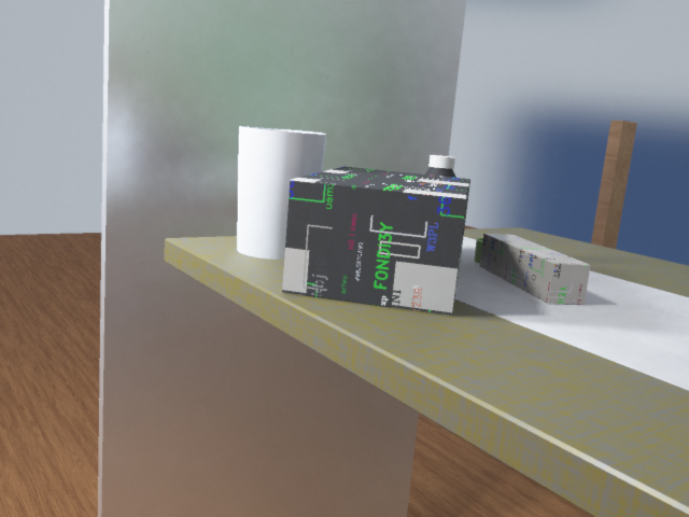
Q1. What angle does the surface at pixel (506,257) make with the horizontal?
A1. About 90 deg.

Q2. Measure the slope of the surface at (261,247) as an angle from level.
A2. About 87 deg.

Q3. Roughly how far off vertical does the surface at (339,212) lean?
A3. About 0 deg.

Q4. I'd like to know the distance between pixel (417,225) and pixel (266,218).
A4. About 21.7 cm.

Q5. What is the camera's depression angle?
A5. About 12 deg.

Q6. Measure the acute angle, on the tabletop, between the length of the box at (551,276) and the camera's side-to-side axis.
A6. About 77 deg.

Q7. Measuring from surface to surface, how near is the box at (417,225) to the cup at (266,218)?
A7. About 1.3 cm.

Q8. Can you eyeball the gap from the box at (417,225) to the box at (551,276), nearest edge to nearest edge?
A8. About 2.2 cm.

